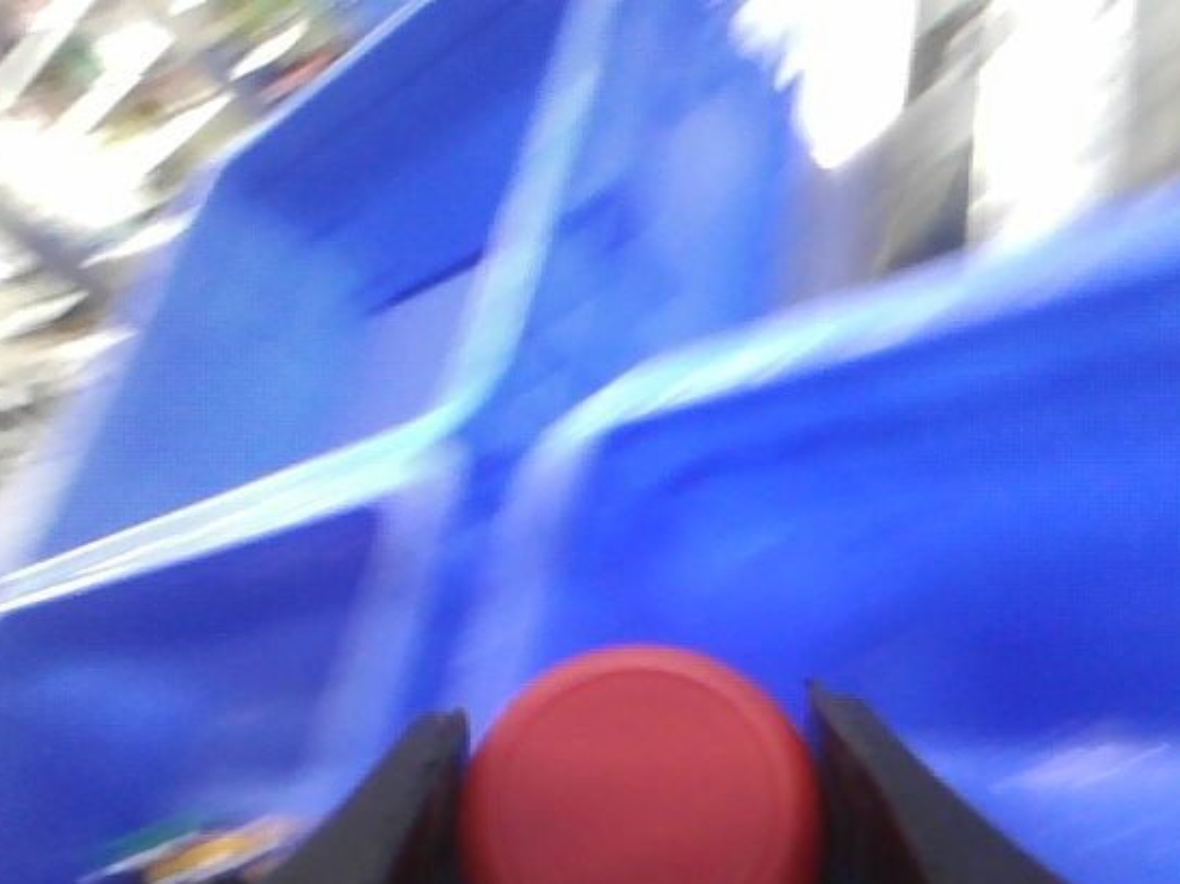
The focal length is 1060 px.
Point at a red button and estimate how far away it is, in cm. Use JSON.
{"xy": [639, 807], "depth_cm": 10.1}
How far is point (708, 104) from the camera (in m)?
0.50
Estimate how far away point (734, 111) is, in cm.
52.0
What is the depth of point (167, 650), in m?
0.55
